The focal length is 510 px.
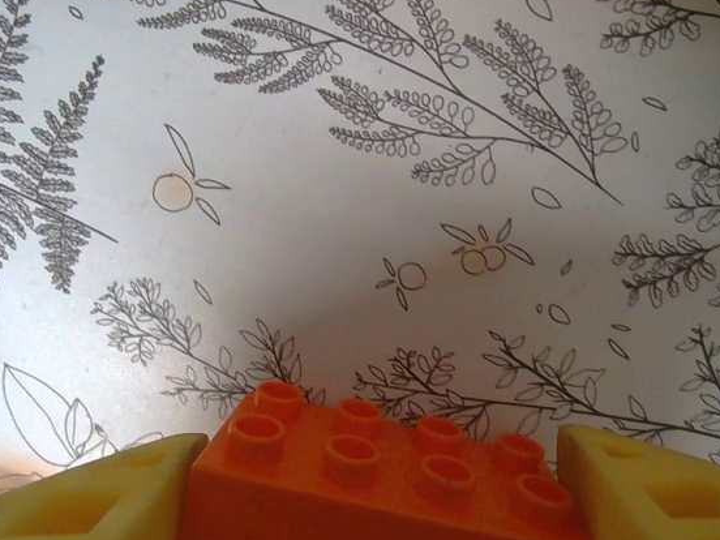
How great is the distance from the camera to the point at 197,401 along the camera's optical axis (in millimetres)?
111

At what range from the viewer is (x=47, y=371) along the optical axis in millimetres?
113

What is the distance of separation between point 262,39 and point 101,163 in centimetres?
4.2

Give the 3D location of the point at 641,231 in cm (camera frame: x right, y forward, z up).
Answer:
(5.6, 9.9, 0.8)

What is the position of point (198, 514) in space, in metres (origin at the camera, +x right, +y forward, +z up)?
(-0.024, 0.075, -0.036)

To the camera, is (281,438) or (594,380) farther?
(594,380)

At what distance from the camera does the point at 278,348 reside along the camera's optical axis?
0.108m

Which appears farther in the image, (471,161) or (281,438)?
(471,161)

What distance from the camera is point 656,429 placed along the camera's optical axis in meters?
0.103

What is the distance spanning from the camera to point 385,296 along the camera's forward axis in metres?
0.105

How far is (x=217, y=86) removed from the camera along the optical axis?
0.102 m

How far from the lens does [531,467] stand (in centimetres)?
8.7

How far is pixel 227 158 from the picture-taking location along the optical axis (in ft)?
0.341

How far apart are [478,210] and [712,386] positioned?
0.060 meters

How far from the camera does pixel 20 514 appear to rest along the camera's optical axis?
6.7 cm

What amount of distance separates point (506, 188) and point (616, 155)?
22 millimetres

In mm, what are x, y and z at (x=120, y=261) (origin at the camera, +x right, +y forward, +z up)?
(-51, 109, 2)

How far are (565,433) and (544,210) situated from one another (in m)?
0.042

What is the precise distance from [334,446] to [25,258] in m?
0.080

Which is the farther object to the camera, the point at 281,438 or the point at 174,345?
the point at 174,345

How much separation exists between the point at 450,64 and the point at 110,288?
8.4cm
